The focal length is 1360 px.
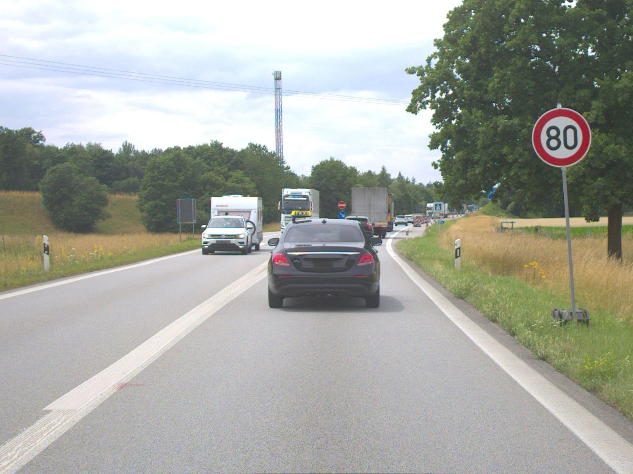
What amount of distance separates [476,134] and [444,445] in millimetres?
31763

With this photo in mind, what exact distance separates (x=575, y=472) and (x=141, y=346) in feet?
27.5

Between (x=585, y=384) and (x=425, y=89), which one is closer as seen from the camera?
(x=585, y=384)

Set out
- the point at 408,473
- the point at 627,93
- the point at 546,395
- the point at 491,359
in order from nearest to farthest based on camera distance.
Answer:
the point at 408,473, the point at 546,395, the point at 491,359, the point at 627,93

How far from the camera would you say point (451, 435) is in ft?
31.0

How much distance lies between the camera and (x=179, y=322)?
1911 centimetres

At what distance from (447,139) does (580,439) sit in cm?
3533

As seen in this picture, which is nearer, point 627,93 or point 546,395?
point 546,395

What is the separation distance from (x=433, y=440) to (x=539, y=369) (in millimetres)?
4631

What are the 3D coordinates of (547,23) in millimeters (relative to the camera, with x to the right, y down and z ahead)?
(6485, -5969, 37928)

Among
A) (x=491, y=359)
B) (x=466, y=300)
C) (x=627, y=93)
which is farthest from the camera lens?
(x=627, y=93)

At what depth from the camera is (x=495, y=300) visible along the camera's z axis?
22242 millimetres

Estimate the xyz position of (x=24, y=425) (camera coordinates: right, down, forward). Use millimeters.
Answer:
(-2092, 1347, 9757)

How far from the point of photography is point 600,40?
37613 mm

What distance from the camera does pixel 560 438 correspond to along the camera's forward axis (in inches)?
362

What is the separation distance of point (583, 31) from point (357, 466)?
101 ft

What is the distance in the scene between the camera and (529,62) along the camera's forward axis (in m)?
38.1

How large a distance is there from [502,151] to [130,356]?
82.4ft

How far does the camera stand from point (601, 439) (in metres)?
9.22

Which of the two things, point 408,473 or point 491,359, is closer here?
point 408,473

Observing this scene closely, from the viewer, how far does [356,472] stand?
8.10 metres

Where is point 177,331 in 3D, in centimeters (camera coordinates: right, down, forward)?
(-180, 123, 1768)

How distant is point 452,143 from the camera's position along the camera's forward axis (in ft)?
146
